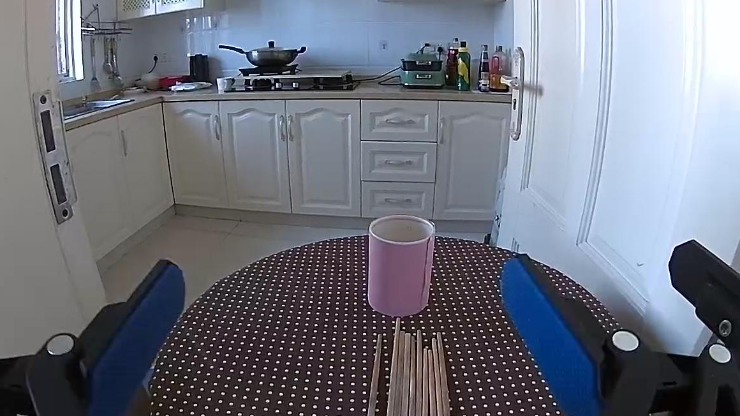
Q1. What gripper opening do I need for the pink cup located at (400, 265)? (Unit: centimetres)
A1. The pink cup located at (400, 265): about 7.8 cm.

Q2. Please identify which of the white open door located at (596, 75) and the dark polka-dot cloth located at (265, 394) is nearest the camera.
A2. The dark polka-dot cloth is closer to the camera.

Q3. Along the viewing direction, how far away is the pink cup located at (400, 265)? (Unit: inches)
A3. 17.3 in from the camera.

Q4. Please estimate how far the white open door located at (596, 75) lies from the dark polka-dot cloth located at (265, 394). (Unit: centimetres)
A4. I get 70.5 cm.

